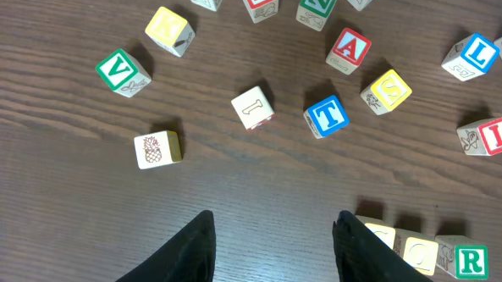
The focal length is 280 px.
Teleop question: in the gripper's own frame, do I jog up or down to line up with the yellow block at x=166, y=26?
Up

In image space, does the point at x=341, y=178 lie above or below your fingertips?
Above

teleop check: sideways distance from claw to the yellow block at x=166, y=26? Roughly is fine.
Left: 10 centimeters

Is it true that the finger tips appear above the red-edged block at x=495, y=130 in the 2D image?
No

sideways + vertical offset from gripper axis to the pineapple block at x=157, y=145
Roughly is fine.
Left: 10 centimeters, then down: 5 centimeters

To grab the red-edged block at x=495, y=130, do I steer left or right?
Right

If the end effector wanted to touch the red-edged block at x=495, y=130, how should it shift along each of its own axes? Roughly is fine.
Right: 21 centimeters, then down: 4 centimeters, then forward: 16 centimeters

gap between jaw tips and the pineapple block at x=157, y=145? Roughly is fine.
18 centimeters

